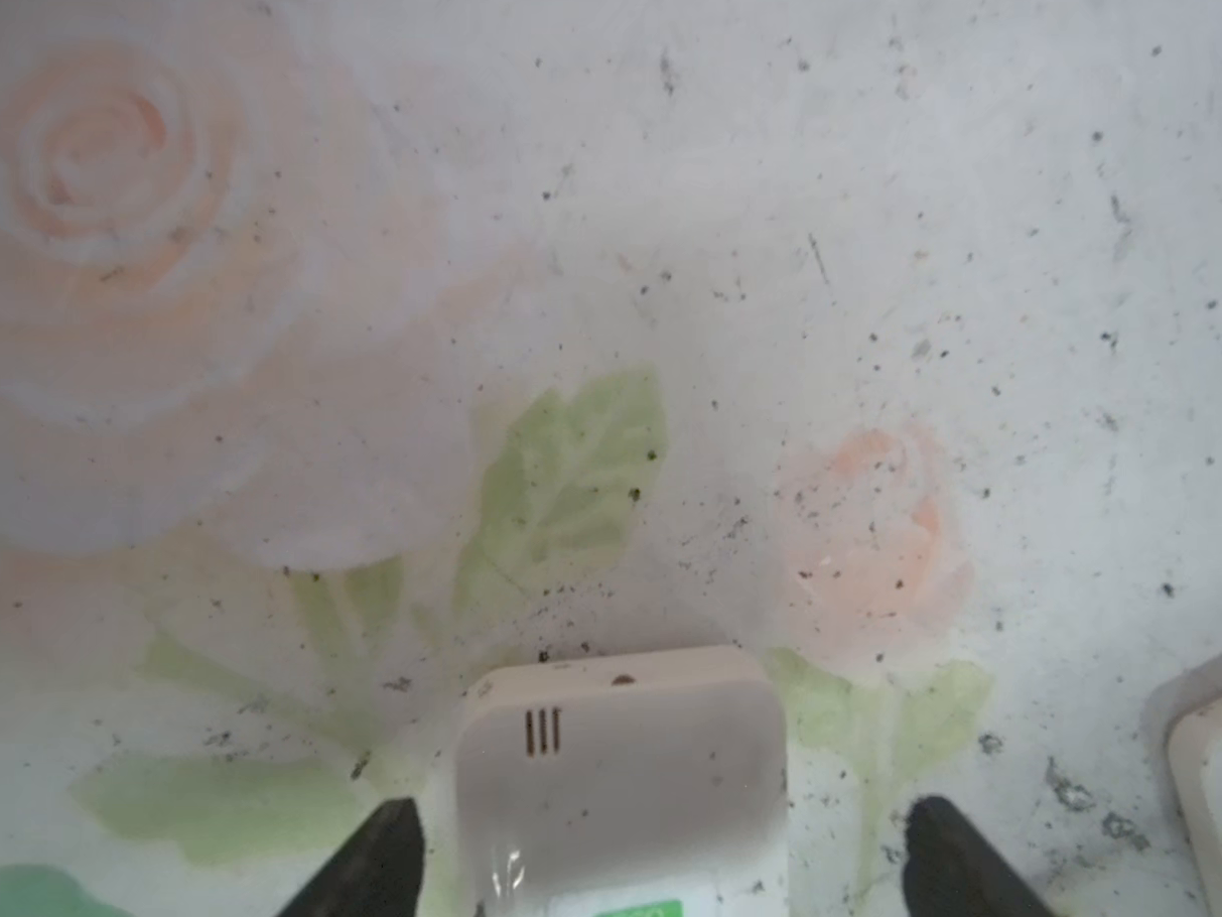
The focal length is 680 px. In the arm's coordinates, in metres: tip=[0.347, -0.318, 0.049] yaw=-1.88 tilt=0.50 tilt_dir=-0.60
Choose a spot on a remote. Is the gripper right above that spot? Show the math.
Remote: at (615, 773)
Going straight down, the gripper lands at: (647, 796)
Error right in the picture: about -0.005 m
Error up in the picture: about 0.004 m
Picture right, in the arm's axes = (cos(yaw), sin(yaw)) = (cos(-1.88), sin(-1.88)) = (-0.304, -0.953)
Picture up, in the arm's axes = (-sin(yaw), cos(yaw)) = (0.953, -0.304)
Move = error right * picture right + error up * picture up = -0.005 * (-0.304, -0.953) + 0.004 * (0.953, -0.304) = (0.005, 0.004) m
Goal = tip + move = (0.347, -0.318) + (0.005, 0.004) = (0.352, -0.314) m
Distance to move = sqrt(0.005^2 + 0.004^2) = 0.006 m
Lined up (within 0.02 m)? 0.006 < 0.02, so yes
